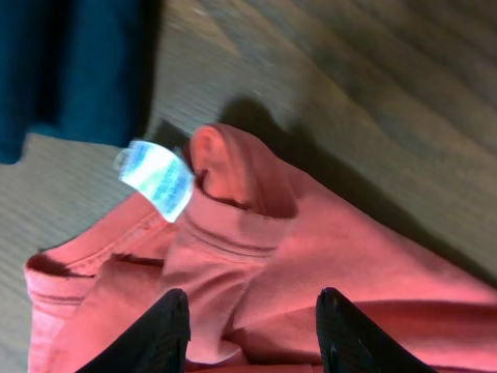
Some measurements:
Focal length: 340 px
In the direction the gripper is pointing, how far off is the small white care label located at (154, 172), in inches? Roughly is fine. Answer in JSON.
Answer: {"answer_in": 3}
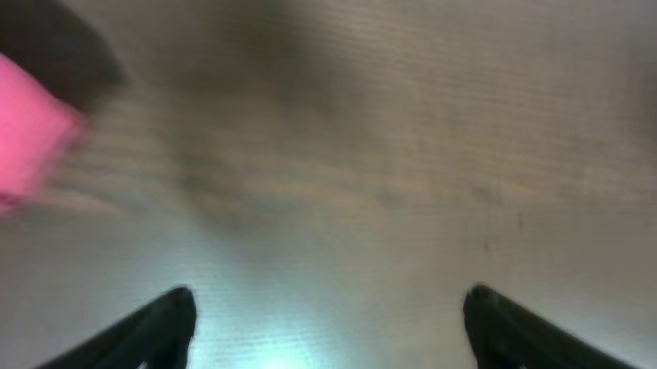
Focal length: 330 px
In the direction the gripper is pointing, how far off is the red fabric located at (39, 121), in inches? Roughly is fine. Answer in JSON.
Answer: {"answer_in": 2}
